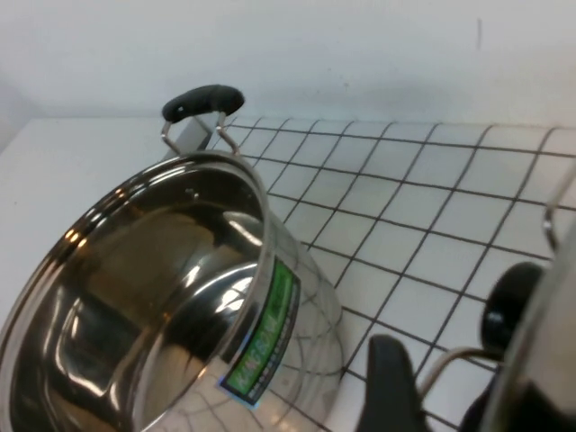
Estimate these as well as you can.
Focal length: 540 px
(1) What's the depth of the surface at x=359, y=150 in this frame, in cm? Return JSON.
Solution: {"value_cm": 52.6}
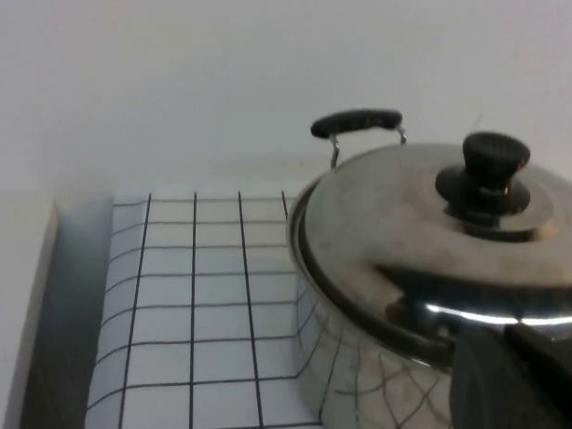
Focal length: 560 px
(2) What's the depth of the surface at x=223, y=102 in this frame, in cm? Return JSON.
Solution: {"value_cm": 58.1}
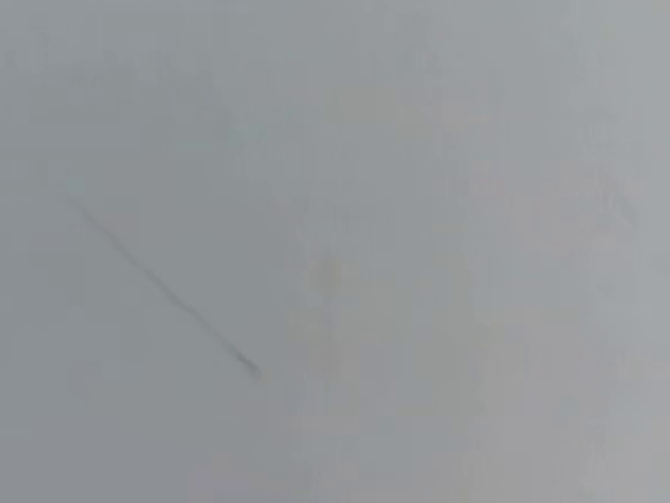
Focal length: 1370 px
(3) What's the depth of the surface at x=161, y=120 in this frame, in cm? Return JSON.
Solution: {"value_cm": 55.1}
